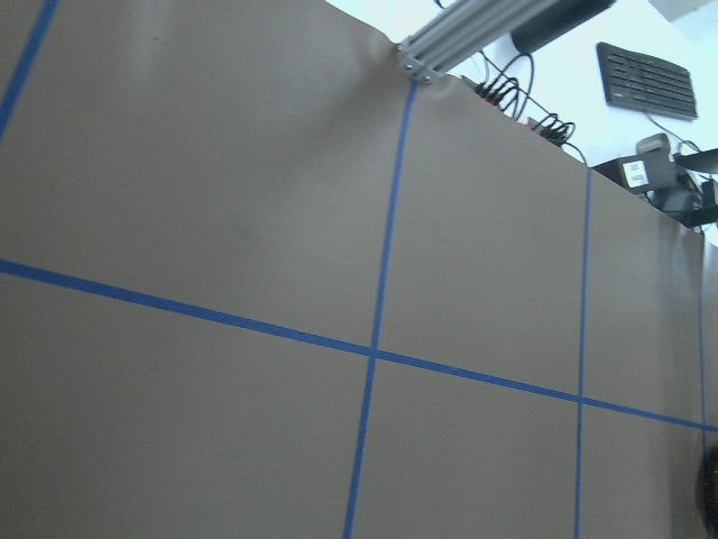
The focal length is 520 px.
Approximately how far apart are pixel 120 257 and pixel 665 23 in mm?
1576

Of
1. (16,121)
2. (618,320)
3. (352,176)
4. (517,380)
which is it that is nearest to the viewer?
(16,121)

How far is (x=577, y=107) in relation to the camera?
1.101m

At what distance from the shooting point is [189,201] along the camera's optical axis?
0.498 meters

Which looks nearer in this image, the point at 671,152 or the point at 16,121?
the point at 16,121

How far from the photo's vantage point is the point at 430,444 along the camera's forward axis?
0.614m

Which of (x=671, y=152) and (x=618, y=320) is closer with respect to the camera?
(x=618, y=320)

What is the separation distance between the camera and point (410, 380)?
61.2 centimetres

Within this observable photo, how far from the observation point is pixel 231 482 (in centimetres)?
47.8

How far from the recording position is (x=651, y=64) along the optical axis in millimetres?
1294

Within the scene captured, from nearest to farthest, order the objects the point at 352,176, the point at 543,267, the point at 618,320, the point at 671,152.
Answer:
the point at 352,176
the point at 543,267
the point at 618,320
the point at 671,152

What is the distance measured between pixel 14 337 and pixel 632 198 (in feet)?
3.209

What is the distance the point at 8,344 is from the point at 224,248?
194mm

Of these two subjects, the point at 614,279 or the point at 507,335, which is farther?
the point at 614,279

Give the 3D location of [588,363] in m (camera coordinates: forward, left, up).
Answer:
(0.814, -0.359, -0.143)

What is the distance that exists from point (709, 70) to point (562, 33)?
0.895 metres

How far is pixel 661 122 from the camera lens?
4.302 feet

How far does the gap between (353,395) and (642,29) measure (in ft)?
4.269

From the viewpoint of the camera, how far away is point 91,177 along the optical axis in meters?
0.453

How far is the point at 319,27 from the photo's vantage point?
0.617 metres

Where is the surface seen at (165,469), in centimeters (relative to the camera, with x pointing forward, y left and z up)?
(44.9, 16.7, -17.1)

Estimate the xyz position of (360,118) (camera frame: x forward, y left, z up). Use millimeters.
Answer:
(633, -2, 186)

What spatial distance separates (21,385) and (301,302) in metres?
0.254
